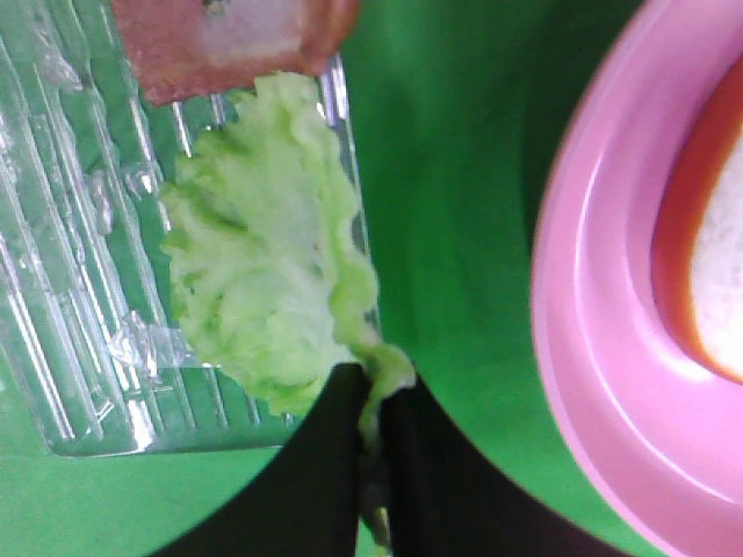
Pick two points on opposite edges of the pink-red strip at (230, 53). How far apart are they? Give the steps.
True span ≈ 5.4 cm
Endpoints: (125, 53), (336, 53)
Span in pixels = 336 - 125 = 211 px
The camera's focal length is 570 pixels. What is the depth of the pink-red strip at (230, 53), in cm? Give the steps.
Distance from the camera = focal length * true span / span in pixels = 570 * 5.4 / 211 = 14.6 cm
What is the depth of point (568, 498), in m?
0.19
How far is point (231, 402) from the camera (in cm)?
18.5
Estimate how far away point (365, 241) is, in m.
0.16
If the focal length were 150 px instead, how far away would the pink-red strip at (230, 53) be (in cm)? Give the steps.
Distance from the camera = focal length * true span / span in pixels = 150 * 5.4 / 211 = 3.8 cm
